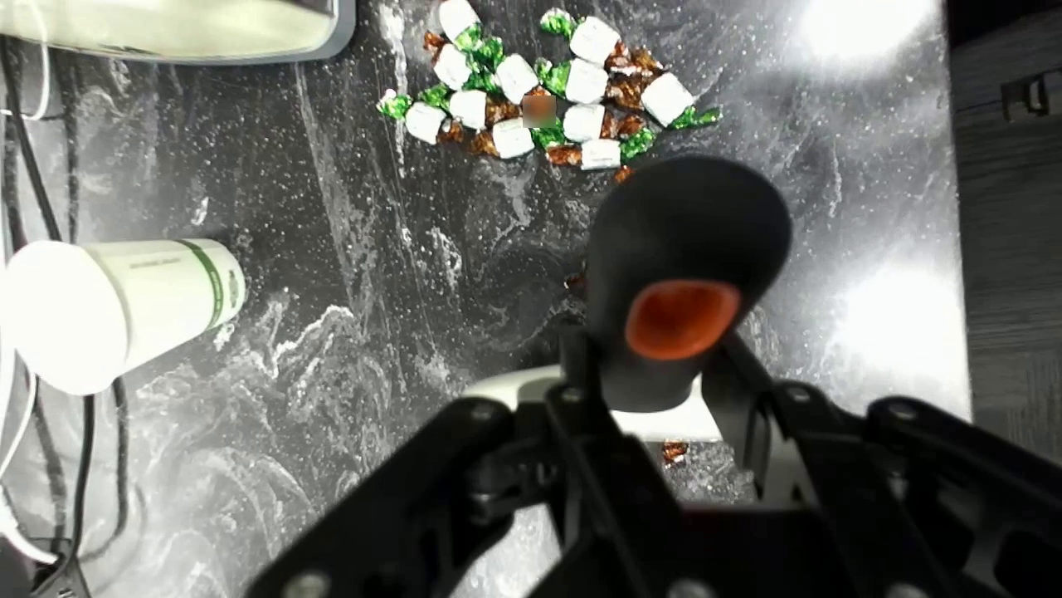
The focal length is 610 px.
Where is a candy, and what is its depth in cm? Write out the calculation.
Position in the image: (577, 80)
Opposite edges: (562, 95), (578, 58)
Span in the image = sqrt((578 - 562)^2 + (95 - 58)^2) = 40 px
Real span ≈ 2.1 cm
Depth = focal length * real span / span in the image = 610 * 2.1 / 40 = 32.0 cm
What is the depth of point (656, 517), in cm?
8.4
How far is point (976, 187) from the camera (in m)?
1.119
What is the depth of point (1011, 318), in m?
1.147
